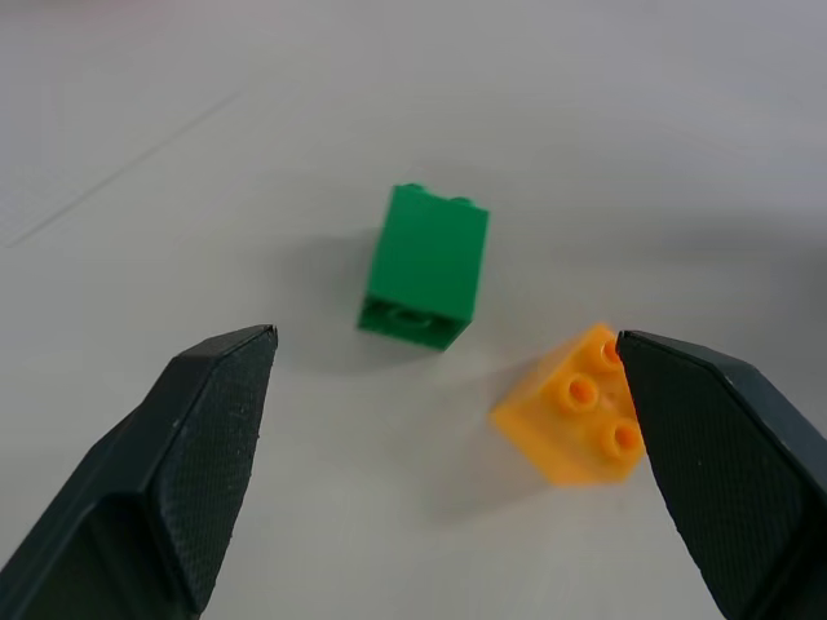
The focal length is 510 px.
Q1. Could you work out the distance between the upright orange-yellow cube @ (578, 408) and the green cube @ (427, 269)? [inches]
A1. Just about 2.2 in.

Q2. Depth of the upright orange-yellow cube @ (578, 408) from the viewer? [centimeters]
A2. The upright orange-yellow cube @ (578, 408) sits about 13.1 cm away.

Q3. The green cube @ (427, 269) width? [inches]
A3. About 1.2 in across.

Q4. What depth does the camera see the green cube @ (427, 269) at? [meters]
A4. 0.147 m, roughly.

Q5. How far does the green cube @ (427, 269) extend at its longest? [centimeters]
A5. 4.7 cm end to end.

